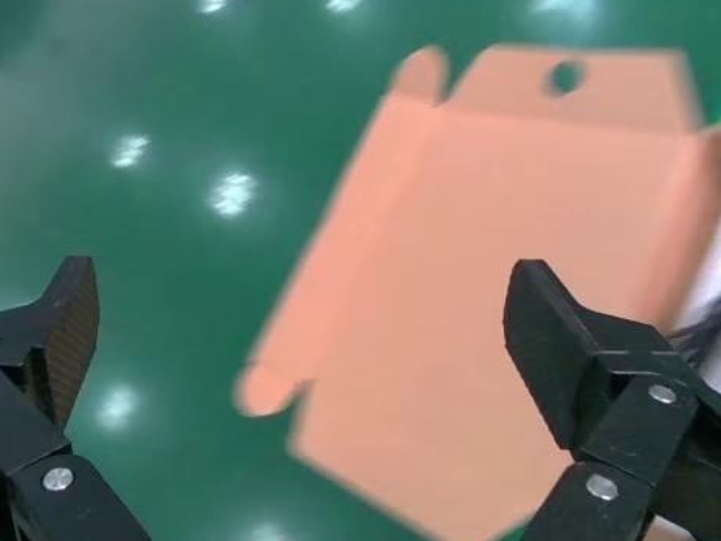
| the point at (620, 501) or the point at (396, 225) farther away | The point at (396, 225). |
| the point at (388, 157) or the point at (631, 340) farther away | The point at (388, 157). |
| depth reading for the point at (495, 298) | 44.3 centimeters. |
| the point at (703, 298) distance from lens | 39.2 centimeters. |
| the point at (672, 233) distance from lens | 39.3 centimeters. |
